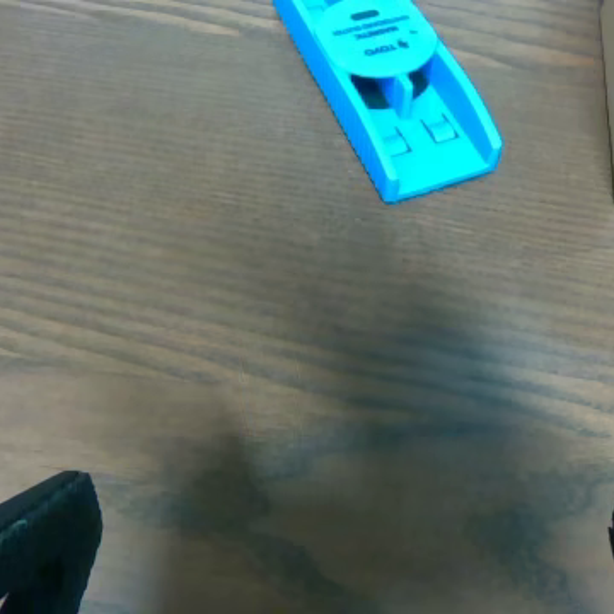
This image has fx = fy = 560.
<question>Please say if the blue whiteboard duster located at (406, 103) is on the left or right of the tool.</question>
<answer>Right.</answer>
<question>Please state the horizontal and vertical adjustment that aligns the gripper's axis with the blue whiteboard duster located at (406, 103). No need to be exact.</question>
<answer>Right 2 centimetres, up 5 centimetres.</answer>
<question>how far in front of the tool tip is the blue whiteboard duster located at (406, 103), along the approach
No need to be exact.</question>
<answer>18 centimetres.</answer>
